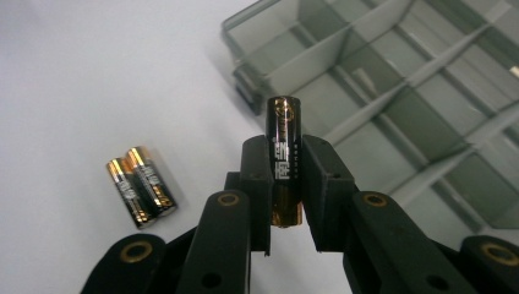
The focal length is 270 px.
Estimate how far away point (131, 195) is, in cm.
16.7
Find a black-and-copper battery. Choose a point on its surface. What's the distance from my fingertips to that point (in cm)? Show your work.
Where the fingertips would meet: at (280, 162), depth ~ 11.2 cm
Black-and-copper battery: at (283, 107), depth ~ 10.0 cm
Forward = object depth - fingertip depth = 10.0 - 11.2 = -1.2 cm
Right of the fingertips ~ 0.0 cm
Down from the fingertips ~ -2.1 cm
Straight-line distance = sqrt(forward**2 + right**2 + down**2) = sqrt((-1.2)**2 + 0.0**2 + (-2.1)**2) = 2.4 cm
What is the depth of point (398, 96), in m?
0.159
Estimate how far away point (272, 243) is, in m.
0.167
